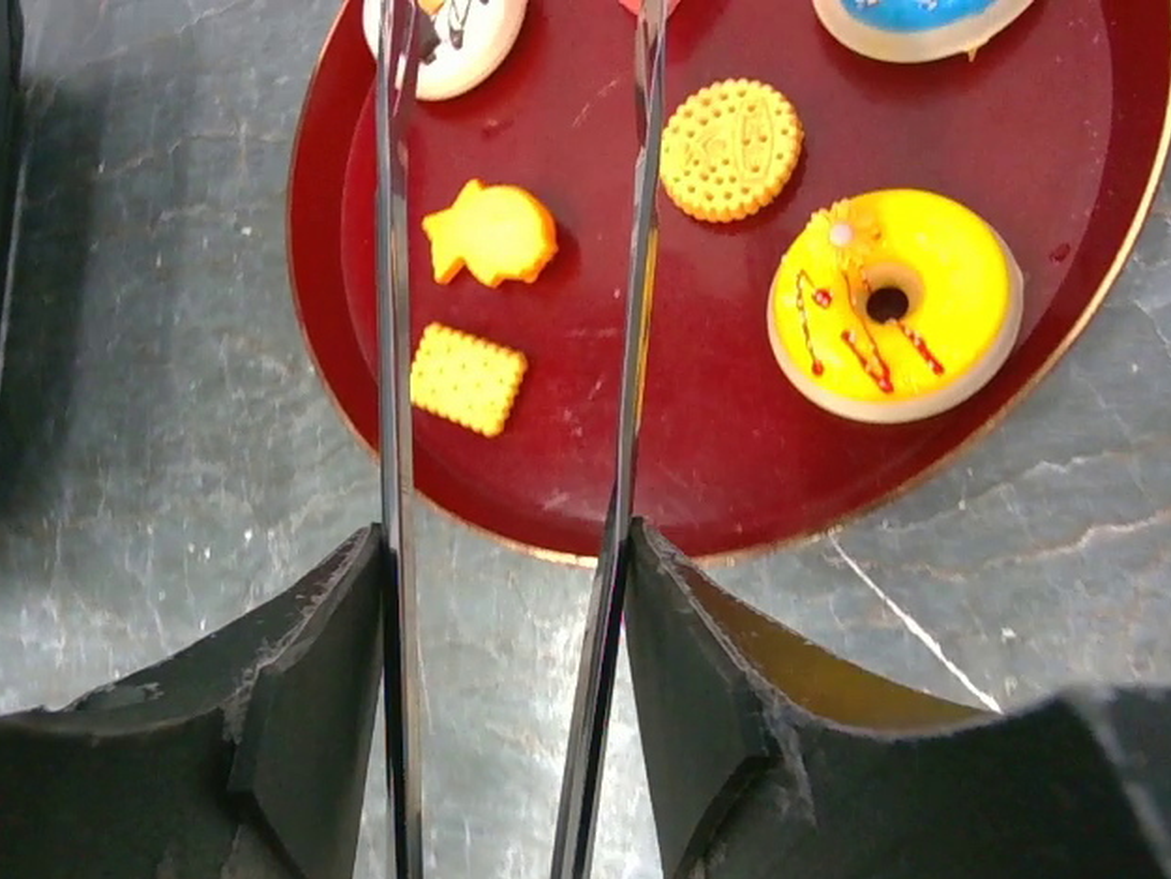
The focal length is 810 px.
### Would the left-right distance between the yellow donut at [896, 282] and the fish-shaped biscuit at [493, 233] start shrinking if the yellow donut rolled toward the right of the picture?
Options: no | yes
no

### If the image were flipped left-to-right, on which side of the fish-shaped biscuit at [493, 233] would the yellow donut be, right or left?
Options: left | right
left

